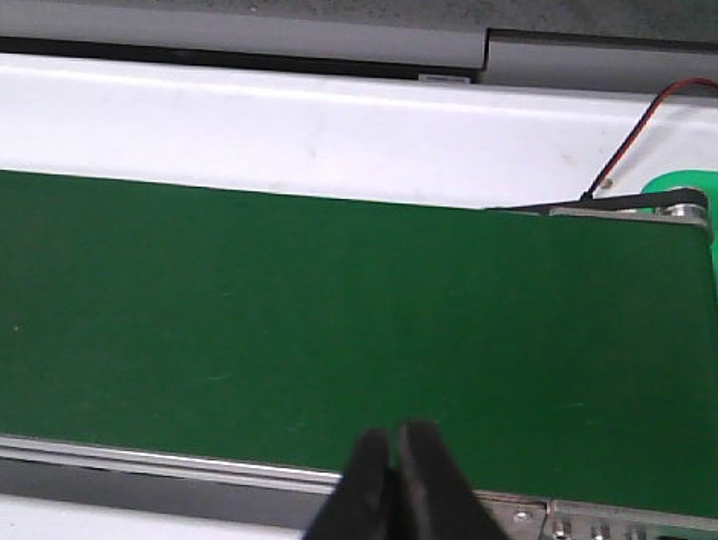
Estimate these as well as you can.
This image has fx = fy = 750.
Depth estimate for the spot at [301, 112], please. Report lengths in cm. 53.4
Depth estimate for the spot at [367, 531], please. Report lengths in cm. 8.2
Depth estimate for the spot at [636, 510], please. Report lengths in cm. 28.3
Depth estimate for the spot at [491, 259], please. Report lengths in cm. 36.2
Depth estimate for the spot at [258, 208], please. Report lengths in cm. 38.8
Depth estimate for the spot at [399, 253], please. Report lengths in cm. 36.6
